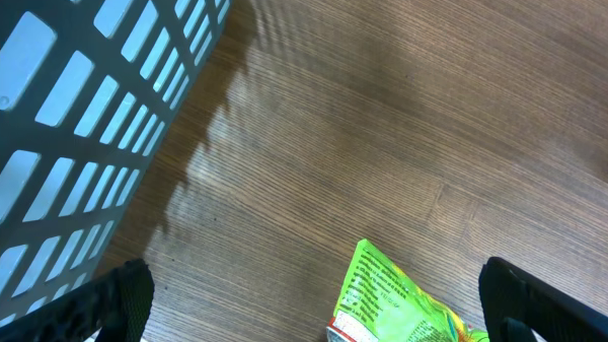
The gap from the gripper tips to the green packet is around 7.2 inches.
